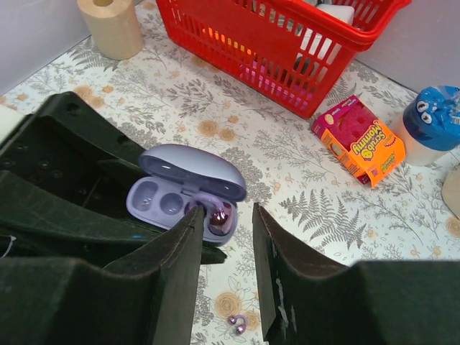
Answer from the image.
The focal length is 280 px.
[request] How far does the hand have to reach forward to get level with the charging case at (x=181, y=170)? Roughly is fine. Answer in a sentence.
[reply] Looking down the gripper's axis, the fingertips are behind the charging case at (x=181, y=170) by 0.02 meters.
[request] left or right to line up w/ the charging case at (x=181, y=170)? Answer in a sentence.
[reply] Relative to the gripper, the charging case at (x=181, y=170) is on the left.
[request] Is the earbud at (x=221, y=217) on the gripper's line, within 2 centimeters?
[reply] yes
